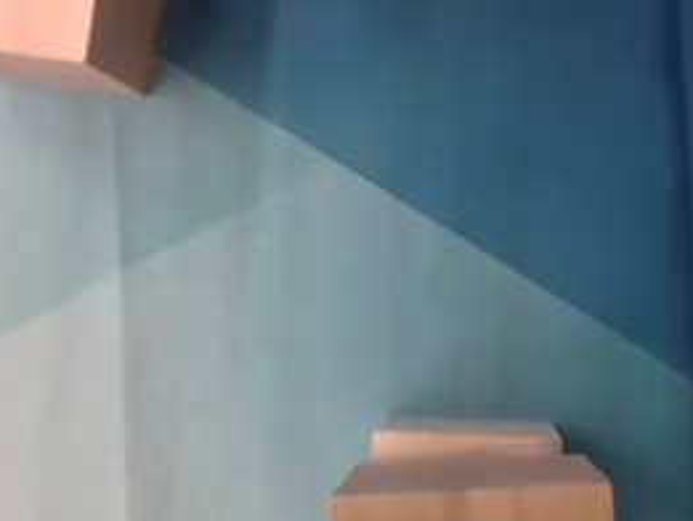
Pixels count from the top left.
(1) Roughly how far is the spot at (649, 245) from the spot at (635, 41) in the actual scene?
Solution: Somewhere around 74 mm.
(2) I want to know how far the spot at (635, 41) is from the camera.
Solution: About 422 mm.
(3) Does the spot at (261, 104) fall at a range of less than 230 mm from the camera? (Y/N)
Solution: N.
(4) Find the depth of the spot at (171, 211).
Solution: Roughly 440 mm.
(5) Judging from the image, how far is the spot at (261, 104) from the spot at (171, 211)?
Solution: The distance is about 50 mm.
(6) i need the depth for the spot at (370, 245)
Solution: Roughly 431 mm.
